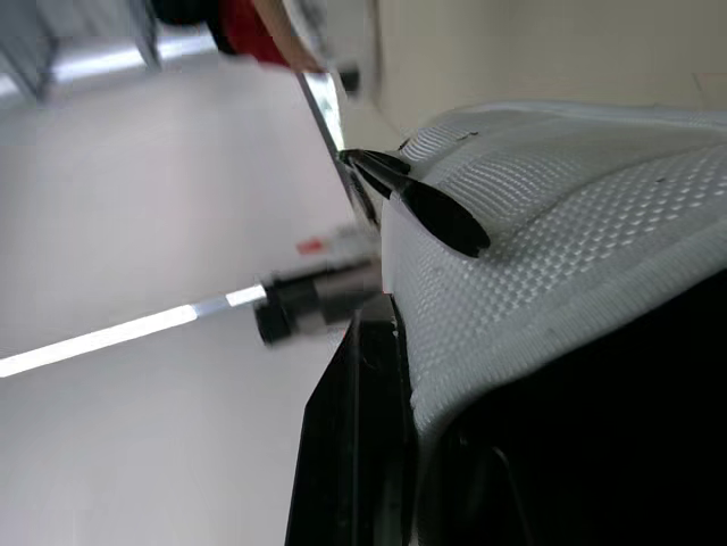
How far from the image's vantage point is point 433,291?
67 mm

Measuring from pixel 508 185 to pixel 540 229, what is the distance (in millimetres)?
12

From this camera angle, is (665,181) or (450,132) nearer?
(665,181)

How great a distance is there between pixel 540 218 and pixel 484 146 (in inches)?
1.26

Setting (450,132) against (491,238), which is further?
(450,132)

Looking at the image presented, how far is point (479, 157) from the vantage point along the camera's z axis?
0.281ft

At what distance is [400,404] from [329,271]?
532 millimetres

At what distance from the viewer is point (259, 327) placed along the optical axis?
0.582 m

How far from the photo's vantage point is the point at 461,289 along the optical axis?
2.48 inches

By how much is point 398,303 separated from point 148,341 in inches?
38.30

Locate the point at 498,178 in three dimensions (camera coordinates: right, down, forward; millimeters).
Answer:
(22, -16, 74)

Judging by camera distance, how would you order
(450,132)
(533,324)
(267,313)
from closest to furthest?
(533,324) < (450,132) < (267,313)

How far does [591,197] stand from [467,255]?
0.061ft

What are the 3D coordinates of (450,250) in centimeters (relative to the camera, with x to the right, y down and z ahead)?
(1.3, -0.3, 6.7)

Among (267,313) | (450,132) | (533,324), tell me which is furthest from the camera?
(267,313)

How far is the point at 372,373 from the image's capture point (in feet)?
0.203

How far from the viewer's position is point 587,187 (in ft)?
0.207

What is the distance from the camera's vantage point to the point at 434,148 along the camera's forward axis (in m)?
0.108

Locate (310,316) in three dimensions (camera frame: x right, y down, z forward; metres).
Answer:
(-0.070, 0.057, 0.581)

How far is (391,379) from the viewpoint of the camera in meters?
0.062

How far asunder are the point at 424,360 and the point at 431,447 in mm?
11

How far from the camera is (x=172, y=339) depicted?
3.019 ft

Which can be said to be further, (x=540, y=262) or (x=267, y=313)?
(x=267, y=313)
